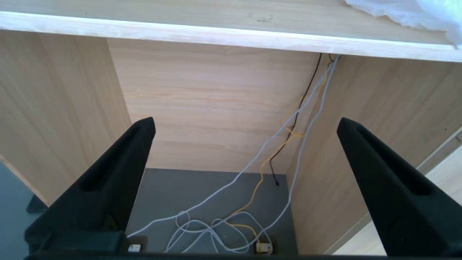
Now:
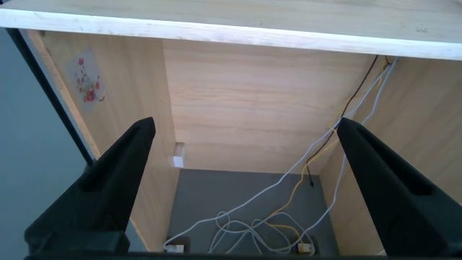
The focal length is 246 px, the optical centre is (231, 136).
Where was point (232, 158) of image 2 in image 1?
[195, 157]
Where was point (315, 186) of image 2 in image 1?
[281, 186]
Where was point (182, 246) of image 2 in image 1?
[138, 246]
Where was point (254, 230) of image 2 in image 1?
[213, 229]
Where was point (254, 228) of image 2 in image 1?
[213, 228]
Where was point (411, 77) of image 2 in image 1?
[350, 74]
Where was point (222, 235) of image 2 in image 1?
[181, 234]
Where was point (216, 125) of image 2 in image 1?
[174, 123]
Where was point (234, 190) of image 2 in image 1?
[198, 189]
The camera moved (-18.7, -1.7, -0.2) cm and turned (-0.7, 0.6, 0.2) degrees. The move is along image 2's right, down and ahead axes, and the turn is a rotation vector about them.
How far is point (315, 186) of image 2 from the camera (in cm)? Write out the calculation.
Match in image 1: (281, 186)
Lens distortion: small
With the camera's turn undone = (281, 186) rotated by (0.7, -0.6, -0.2) degrees = (278, 183)
Shift in x = 278 - 315 = -37 px
Pixels from centre = 278 - 231 = 47 px
Depth = (focal length · move right - pixels from centre · move ahead) / shift = (246 · (-18.7) - 47 · (-0.2)) / (-37) = (-4600.2 - (-9.4)) / (-37) = -4590.8 / (-37) = 124.1 cm
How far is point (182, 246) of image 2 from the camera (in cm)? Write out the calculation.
Match in image 1: (138, 246)
Lens distortion: small
With the camera's turn undone = (138, 246) rotated by (0.7, -0.6, -0.2) degrees = (136, 243)
Shift in x = 136 - 182 = -46 px
Pixels from centre = 136 - 231 = -95 px
Depth = (focal length · move right - pixels from centre · move ahead) / shift = (246 · (-18.7) - (-95) · (-0.2)) / (-46) = (-4600.2 - 19) / (-46) = -4619.2 / (-46) = 100.4 cm
